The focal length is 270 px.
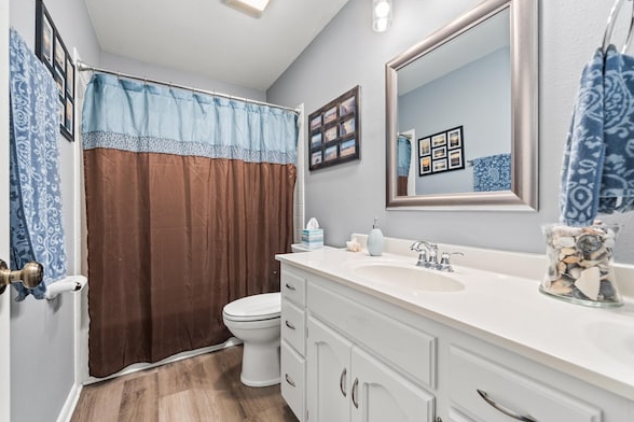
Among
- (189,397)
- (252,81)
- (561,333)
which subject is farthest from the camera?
(252,81)

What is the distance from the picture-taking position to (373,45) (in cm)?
151

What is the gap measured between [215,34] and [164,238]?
1509mm

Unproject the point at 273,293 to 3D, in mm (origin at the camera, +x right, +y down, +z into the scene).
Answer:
(-336, 631, 2064)

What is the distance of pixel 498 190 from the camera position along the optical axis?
1.01 meters

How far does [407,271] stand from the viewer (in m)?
1.15

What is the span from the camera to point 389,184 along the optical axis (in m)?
1.44

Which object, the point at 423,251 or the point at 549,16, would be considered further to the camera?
the point at 423,251

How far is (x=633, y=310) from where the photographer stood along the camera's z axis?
0.64 meters

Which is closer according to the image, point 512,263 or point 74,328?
point 512,263

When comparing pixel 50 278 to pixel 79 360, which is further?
pixel 79 360

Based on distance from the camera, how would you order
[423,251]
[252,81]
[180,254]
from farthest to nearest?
[252,81]
[180,254]
[423,251]

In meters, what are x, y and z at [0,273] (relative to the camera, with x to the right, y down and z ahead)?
(-0.61, 0.12, 0.51)

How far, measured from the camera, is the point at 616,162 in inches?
21.2

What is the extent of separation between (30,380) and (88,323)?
2.46ft

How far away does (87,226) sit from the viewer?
1.60 metres

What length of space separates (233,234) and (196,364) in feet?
3.02

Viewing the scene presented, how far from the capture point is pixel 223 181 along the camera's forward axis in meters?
2.01

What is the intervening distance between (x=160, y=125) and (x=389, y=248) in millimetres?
1679

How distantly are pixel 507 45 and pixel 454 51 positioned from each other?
211mm

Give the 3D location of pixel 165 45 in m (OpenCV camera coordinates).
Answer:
(-1.17, -1.28, 2.03)

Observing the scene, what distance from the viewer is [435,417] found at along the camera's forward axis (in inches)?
26.5

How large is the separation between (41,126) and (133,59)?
1.80 m
